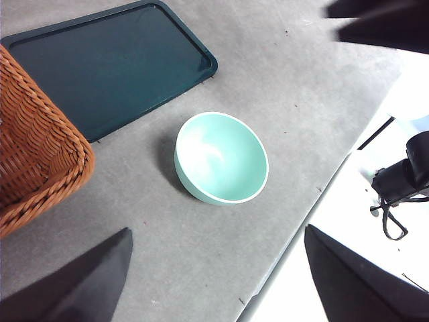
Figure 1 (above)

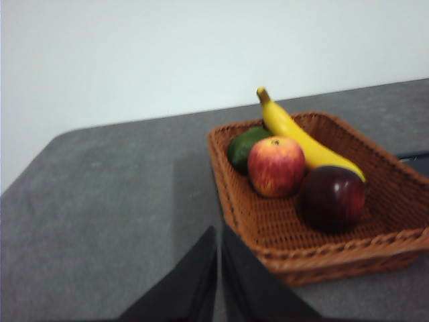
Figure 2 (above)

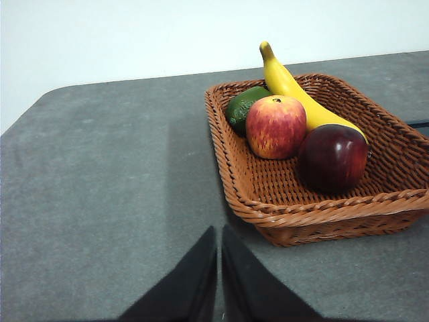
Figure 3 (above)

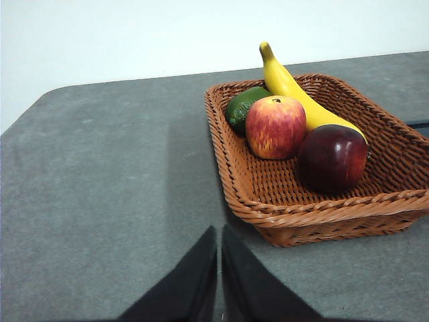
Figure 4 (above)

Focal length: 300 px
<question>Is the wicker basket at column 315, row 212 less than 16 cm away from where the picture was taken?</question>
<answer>nope</answer>
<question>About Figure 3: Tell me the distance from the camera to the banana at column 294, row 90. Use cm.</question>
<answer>~39.9 cm</answer>
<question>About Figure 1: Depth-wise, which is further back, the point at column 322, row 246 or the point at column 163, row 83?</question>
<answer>the point at column 163, row 83</answer>
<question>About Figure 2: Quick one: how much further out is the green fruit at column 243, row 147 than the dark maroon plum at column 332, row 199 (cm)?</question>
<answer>~11.8 cm</answer>
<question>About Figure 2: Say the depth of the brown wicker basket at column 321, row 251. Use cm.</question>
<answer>~22.5 cm</answer>
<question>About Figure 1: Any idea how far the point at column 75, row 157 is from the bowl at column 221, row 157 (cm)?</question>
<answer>~20.0 cm</answer>
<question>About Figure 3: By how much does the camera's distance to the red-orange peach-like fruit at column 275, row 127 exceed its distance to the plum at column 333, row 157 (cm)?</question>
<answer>~5.1 cm</answer>
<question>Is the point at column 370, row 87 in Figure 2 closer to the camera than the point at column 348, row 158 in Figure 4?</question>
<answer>nope</answer>
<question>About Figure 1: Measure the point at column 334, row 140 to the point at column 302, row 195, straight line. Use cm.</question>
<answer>~15.2 cm</answer>
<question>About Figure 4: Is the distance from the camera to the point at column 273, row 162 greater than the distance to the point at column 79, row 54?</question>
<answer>nope</answer>
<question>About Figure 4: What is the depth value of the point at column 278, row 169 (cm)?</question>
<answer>~34.8 cm</answer>
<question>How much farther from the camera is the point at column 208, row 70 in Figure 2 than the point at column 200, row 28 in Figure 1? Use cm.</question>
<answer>17.5 cm</answer>
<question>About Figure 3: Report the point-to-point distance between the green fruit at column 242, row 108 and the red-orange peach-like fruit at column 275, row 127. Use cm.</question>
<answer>~7.4 cm</answer>
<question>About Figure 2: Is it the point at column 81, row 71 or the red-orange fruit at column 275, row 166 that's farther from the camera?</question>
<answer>the point at column 81, row 71</answer>
